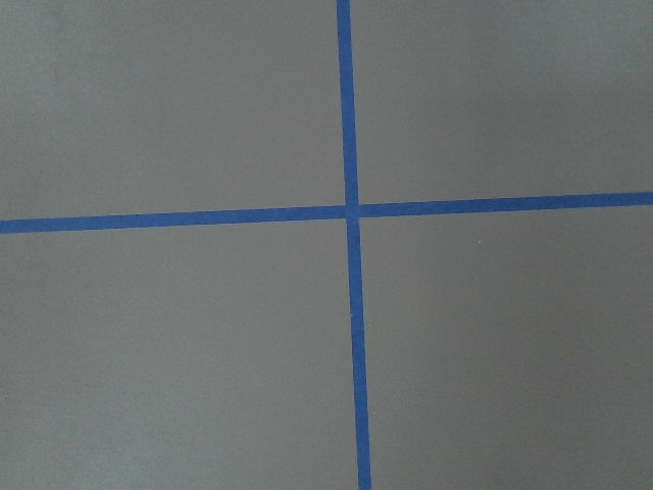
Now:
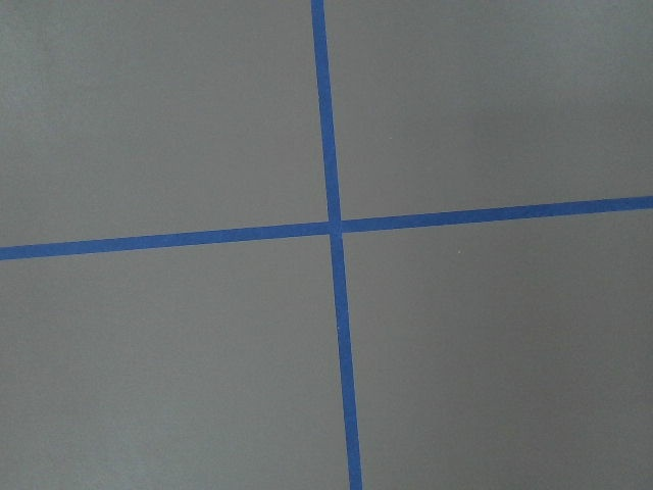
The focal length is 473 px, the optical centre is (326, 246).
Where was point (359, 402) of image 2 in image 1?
[370, 391]
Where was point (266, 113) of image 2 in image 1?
[285, 90]
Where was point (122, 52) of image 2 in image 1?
[136, 20]
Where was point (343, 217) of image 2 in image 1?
[360, 201]
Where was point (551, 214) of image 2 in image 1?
[574, 206]
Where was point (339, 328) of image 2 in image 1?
[352, 315]
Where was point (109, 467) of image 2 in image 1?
[112, 448]
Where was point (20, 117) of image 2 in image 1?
[27, 85]
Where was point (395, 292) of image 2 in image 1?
[411, 280]
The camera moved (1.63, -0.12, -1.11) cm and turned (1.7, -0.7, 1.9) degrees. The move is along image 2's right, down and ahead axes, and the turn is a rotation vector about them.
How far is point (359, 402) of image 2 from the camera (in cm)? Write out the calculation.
Match in image 1: (370, 391)
Lens distortion: small
Without the rotation = (370, 391) rotated by (-1.7, 0.7, -1.9) degrees = (381, 405)
Disparity in x = 381 - 359 = 22 px
Pixels from centre = 381 - 326 = 55 px
Depth = (focal length * move right - pixels from centre * move ahead) / disparity = (473 * 1.63 - 55 * (-1.11)) / 22 = (770.99 - (-61.05)) / 22 = 832.04 / 22 = 37.8 cm
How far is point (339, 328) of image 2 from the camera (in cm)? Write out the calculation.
Match in image 1: (352, 315)
Lens distortion: small
Without the rotation = (352, 315) rotated by (-1.7, 0.7, -1.9) degrees = (360, 328)
Disparity in x = 360 - 339 = 21 px
Pixels from centre = 360 - 326 = 34 px
Depth = (focal length * move right - pixels from centre * move ahead) / disparity = (473 * 1.63 - 34 * (-1.11)) / 21 = (770.99 - (-37.74)) / 21 = 808.73 / 21 = 38.5 cm
